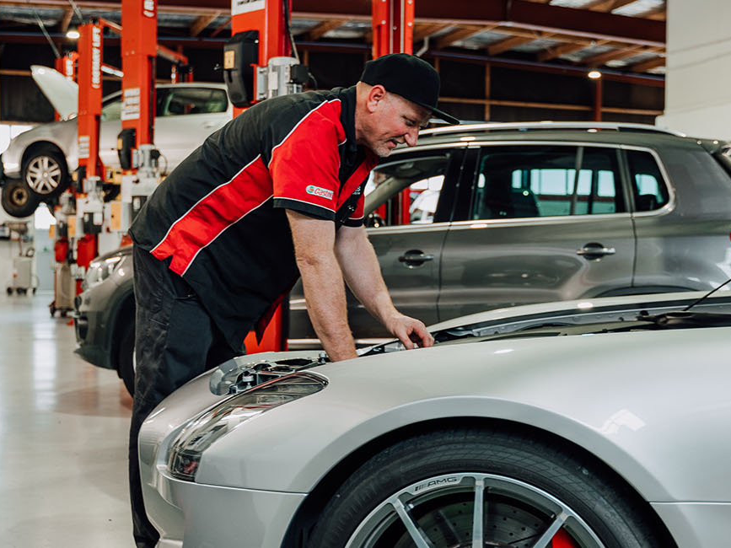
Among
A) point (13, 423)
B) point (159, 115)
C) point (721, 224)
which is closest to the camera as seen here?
point (721, 224)

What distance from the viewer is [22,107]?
18.3m

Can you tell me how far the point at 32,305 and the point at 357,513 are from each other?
46.5 feet

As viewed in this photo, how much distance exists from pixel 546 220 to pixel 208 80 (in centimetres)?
1531

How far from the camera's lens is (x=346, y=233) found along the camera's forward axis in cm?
233

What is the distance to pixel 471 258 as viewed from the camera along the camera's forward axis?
3.97 m

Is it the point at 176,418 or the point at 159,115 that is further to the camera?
the point at 159,115

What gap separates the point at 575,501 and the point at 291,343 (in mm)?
2875

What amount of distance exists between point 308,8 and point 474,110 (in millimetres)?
6496

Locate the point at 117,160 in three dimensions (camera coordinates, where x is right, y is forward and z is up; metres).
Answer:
(-2.51, 9.37, 1.15)

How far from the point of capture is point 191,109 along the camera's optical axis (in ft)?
31.2

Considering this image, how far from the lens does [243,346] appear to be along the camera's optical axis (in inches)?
99.0

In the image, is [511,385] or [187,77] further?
[187,77]

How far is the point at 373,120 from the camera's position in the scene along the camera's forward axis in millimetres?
2024

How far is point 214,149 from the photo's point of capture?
2.23 meters

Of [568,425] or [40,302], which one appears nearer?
[568,425]

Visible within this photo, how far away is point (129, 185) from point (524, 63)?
1379cm

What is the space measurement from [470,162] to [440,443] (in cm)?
278

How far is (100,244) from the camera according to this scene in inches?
470

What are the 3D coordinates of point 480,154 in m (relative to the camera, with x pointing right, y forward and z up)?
(0.52, 4.10, 0.54)

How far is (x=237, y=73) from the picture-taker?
3.92m

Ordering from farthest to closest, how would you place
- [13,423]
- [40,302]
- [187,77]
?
[40,302] > [187,77] > [13,423]

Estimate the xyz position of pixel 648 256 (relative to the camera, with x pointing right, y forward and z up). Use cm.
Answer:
(120, 384, 7)
